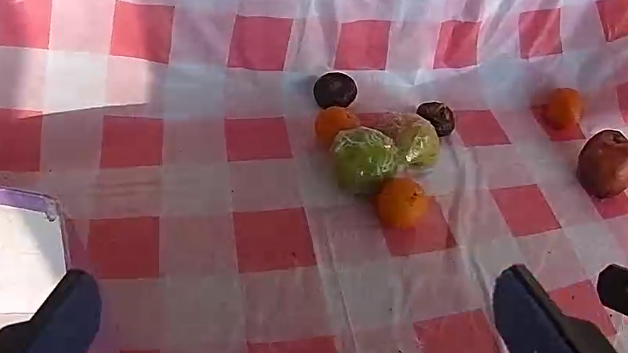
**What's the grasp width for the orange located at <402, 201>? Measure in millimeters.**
Approximately 38 mm.

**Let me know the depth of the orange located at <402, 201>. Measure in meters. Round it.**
Its depth is about 0.35 m.

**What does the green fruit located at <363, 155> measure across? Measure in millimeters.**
Around 52 mm across.

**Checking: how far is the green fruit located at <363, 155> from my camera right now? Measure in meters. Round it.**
0.37 m.

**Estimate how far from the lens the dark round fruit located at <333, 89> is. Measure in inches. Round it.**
I'd say 18 in.

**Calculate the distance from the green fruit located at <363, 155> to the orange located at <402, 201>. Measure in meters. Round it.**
0.05 m or so.

